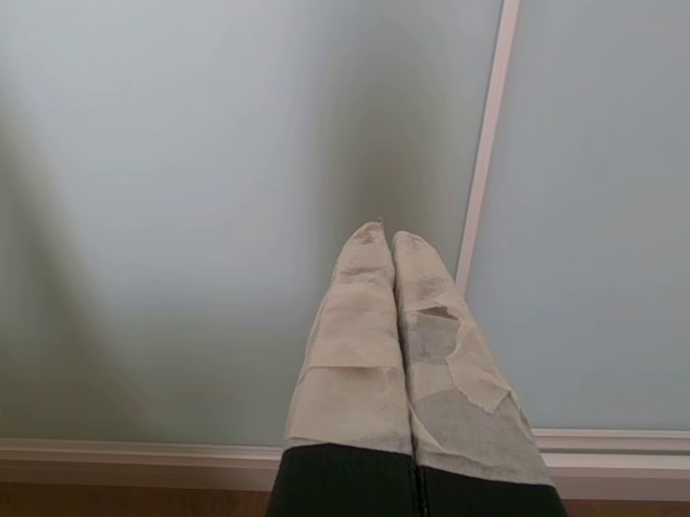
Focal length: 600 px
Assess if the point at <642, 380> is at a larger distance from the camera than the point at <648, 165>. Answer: Yes.
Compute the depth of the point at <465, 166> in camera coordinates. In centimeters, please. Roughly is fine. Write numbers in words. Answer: Fifty-four centimetres.
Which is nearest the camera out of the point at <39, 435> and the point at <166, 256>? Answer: The point at <166, 256>.
